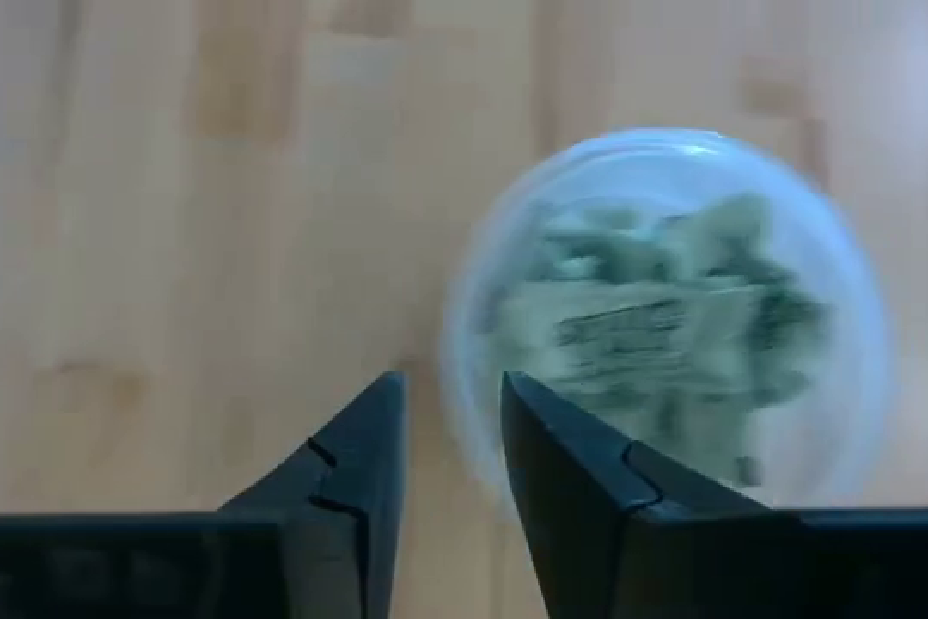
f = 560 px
Question: teleop check: sideways distance from claw to the cup at (818, 430)? Roughly is fine.
Answer: Right 9 centimetres.

Question: what is distance of the cup at (818, 430) to the camera
Roughly is fine.
Answer: 14 centimetres.

Question: Tell me whether the hand should shift up or down, as the wrist camera sees it, to point at the cup at (818, 430).
Answer: Down.

